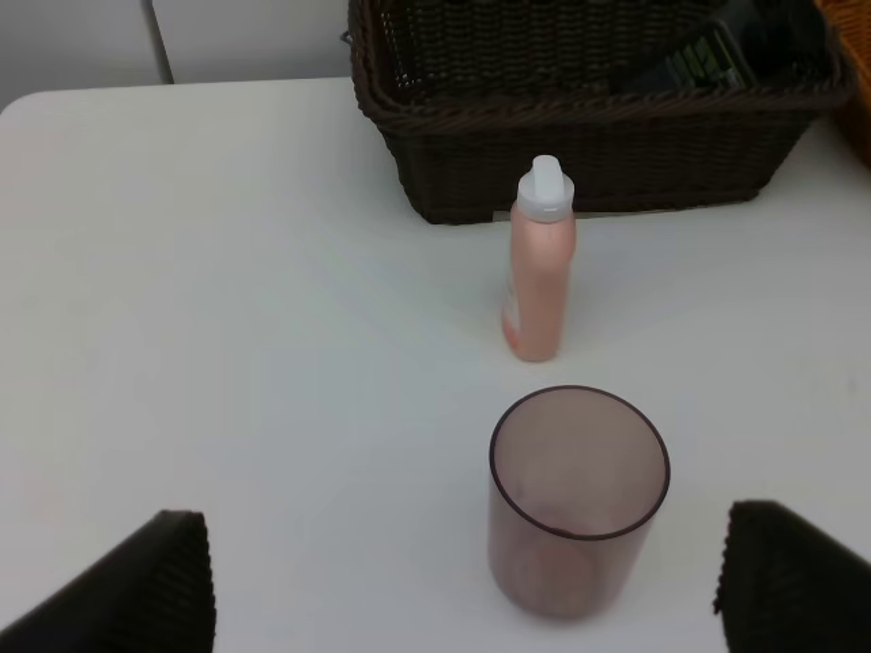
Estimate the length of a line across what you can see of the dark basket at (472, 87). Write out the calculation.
Actual size ≈ 26.2 cm
Edges: (364, 112), (819, 112)
Size in pixels = 819 − 364 = 455 px
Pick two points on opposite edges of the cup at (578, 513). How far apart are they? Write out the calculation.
Actual size ≈ 10.3 cm
Edges: (576, 617), (581, 387)
Size in pixels = √((581 − 576)² + (617 − 387)²) = 230 px
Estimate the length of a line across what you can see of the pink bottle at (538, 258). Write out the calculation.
Actual size ≈ 3.1 cm
Edges: (511, 256), (571, 261)
Size in pixels = √((571 − 511)² + (261 − 256)²) = 60 px
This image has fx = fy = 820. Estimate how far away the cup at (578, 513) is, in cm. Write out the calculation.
Distance = focal length × actual size / size in pixels = 820 × 10.3 / 230 = 36.7 cm
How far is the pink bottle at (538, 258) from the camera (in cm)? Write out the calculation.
Distance = focal length × actual size / size in pixels = 820 × 3.1 / 60 = 42.4 cm
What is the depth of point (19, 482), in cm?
41.8
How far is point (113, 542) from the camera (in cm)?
39.8
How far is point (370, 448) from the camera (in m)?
0.43
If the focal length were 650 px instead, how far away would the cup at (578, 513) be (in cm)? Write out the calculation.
Distance = focal length × actual size / size in pixels = 650 × 10.3 / 230 = 29.1 cm
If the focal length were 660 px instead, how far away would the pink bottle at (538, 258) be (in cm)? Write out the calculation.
Distance = focal length × actual size / size in pixels = 660 × 3.1 / 60 = 34.1 cm
